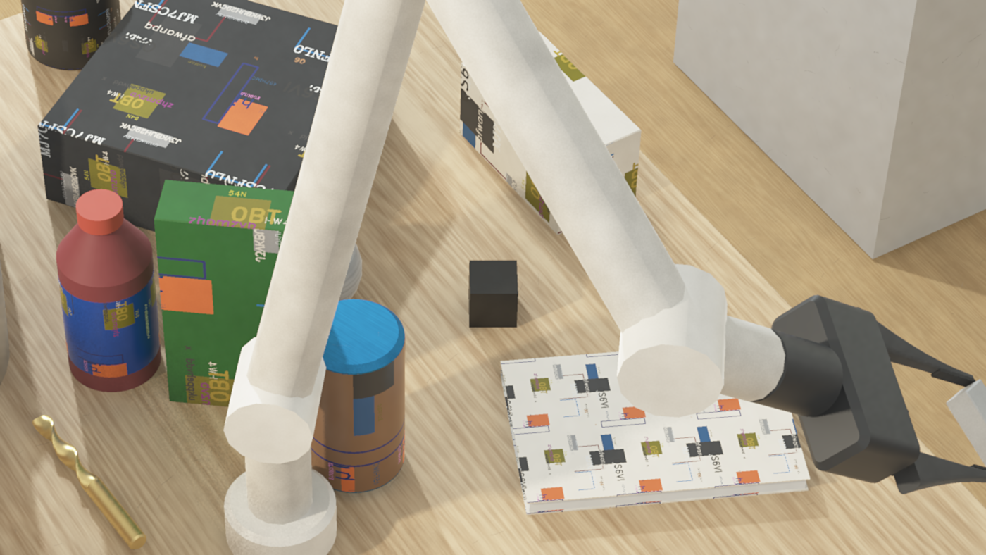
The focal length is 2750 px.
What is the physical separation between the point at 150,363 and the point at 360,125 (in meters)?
0.427

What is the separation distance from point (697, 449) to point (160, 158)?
43.1cm

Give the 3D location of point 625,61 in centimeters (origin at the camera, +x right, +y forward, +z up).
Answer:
(17.1, 355.3, 27.9)

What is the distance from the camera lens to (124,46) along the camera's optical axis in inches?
79.34

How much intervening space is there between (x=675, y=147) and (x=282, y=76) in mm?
1490

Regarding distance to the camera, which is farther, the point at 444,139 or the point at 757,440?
the point at 444,139

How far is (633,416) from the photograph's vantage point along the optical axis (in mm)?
1849

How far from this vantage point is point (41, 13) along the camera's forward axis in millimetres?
2066

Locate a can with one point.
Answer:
(361,399)

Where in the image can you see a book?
(634, 447)

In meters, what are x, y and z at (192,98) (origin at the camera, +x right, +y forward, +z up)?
(-0.216, 1.976, 0.128)

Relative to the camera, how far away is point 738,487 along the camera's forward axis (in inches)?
71.33

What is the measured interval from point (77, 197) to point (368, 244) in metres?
0.213

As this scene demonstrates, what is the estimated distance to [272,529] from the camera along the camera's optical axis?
1741mm

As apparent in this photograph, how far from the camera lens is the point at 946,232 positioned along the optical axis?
3.340m

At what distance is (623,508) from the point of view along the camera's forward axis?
1.807 metres

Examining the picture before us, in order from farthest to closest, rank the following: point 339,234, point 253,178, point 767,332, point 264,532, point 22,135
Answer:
point 22,135 → point 253,178 → point 264,532 → point 339,234 → point 767,332

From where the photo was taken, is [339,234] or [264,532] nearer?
[339,234]

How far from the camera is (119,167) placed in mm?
1948
